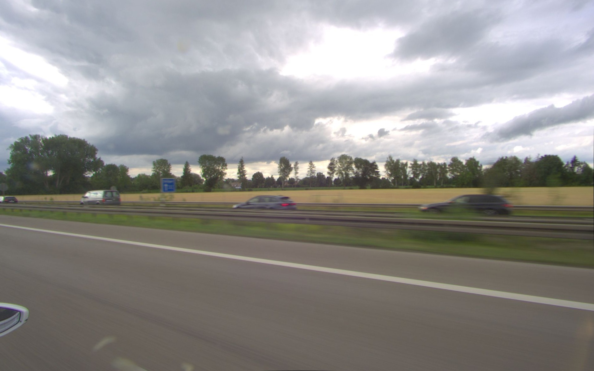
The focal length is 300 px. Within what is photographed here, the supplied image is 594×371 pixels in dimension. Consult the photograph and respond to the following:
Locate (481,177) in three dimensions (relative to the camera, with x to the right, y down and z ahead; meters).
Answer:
(14.32, -1.00, 23.61)

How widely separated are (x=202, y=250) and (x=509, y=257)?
7.51 m

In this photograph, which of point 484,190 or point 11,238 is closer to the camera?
point 11,238

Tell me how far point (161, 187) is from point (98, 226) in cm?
2580

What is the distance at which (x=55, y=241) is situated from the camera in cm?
986

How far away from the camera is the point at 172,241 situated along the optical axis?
9.81 metres

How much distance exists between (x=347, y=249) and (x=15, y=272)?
7.31 m

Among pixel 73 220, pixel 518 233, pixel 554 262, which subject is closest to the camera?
pixel 554 262

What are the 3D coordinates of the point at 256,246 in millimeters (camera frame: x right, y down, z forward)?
(-1194, 1550, 8784)

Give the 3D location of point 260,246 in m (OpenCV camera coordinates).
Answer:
(-1.09, 1.56, 8.84)

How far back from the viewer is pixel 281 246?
876 cm

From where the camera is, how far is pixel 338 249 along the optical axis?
8.34 metres

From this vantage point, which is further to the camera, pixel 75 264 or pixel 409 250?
pixel 409 250

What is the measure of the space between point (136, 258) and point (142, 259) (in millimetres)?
400

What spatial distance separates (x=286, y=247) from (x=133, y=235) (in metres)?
6.36

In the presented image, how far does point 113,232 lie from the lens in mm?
12211

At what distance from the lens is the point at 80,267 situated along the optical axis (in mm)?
6304

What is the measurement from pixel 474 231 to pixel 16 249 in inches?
487

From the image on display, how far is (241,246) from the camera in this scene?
8.79m

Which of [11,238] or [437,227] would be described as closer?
[437,227]

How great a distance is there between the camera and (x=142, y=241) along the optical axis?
9804 millimetres

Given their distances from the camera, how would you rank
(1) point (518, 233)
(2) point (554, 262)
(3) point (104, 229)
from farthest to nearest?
(3) point (104, 229) > (1) point (518, 233) > (2) point (554, 262)

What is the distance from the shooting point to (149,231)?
12.6 m
